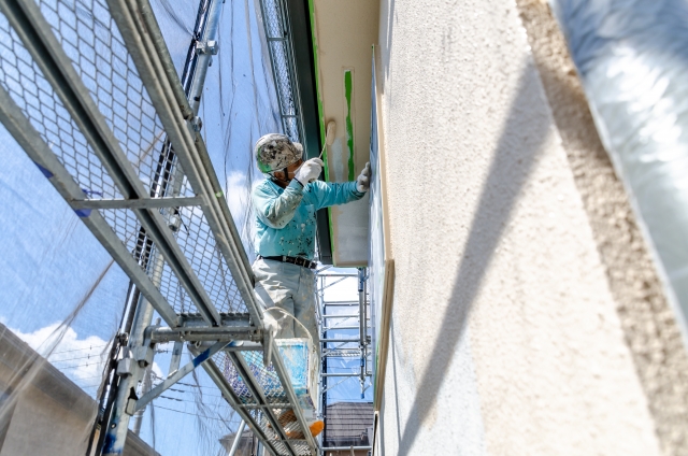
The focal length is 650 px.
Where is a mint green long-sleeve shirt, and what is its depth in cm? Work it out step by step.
Location: (294, 214)
Opposite edges: (256, 238), (355, 182)
Size in pixels = sqrt((355 - 256)^2 + (238 - 182)^2) = 114 px
Actual size: about 64.2 cm
Distance from the camera = focal length * actual size / size in pixels = 650 * 64.2 / 114 = 366.1 cm
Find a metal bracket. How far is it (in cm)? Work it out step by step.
Location: (178, 375)
Opposite edges: (133, 409), (226, 342)
Size in pixels = sqrt((226 - 133)^2 + (409 - 342)^2) = 115 px
Actual size: about 46.7 cm
Distance from the camera = focal length * actual size / size in pixels = 650 * 46.7 / 115 = 264.0 cm
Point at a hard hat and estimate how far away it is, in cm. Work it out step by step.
Location: (276, 152)
Opposite edges: (255, 154), (302, 148)
Size in pixels = sqrt((302 - 255)^2 + (154 - 148)^2) = 47 px
Actual size: about 27.4 cm
Distance from the camera = focal length * actual size / size in pixels = 650 * 27.4 / 47 = 378.9 cm
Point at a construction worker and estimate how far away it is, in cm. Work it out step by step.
Location: (292, 228)
Opposite edges: (288, 336), (295, 144)
Size in pixels = sqrt((295 - 288)^2 + (336 - 144)^2) = 192 px
Actual size: about 107.2 cm
Distance from the camera = focal length * actual size / size in pixels = 650 * 107.2 / 192 = 362.9 cm
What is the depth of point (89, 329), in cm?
258.8
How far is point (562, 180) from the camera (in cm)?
128.3
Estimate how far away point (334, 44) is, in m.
3.23
